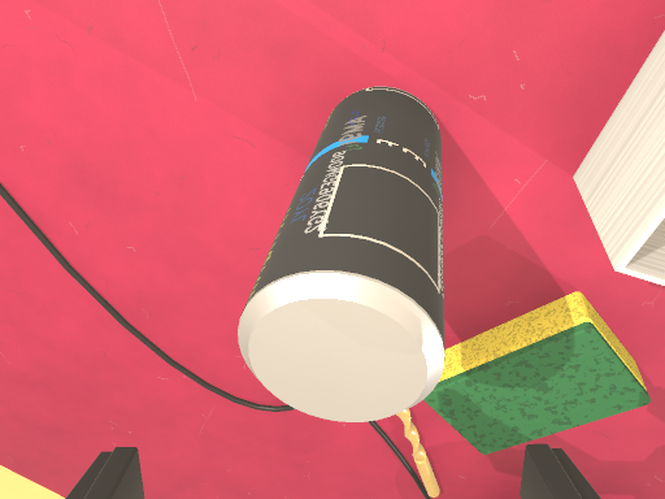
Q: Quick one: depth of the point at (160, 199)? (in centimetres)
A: 27.4 cm
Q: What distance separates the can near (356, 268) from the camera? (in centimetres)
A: 11.6 cm
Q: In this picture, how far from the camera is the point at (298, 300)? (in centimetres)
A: 11.6 cm
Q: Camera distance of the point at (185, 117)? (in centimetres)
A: 24.3 cm
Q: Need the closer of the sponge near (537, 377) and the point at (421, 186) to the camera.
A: The point at (421, 186)
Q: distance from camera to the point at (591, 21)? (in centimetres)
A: 19.1 cm
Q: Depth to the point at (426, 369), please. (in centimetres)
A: 12.2 cm
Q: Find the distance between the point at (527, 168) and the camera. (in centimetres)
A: 22.9 cm
